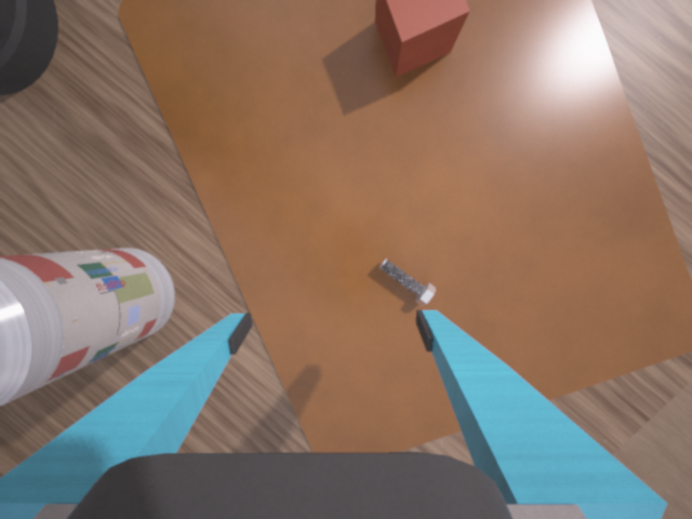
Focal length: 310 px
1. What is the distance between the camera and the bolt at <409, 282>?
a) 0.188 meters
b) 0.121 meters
a
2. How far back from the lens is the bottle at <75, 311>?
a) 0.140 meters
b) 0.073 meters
a
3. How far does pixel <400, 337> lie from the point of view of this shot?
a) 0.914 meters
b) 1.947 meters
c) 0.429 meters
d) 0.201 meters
d
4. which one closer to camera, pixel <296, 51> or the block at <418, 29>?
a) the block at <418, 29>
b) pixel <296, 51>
a
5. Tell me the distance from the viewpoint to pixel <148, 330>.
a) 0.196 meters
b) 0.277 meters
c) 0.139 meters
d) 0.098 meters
a
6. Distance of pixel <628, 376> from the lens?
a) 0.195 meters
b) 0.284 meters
a
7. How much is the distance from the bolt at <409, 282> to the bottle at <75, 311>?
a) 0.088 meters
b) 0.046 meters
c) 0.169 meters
c
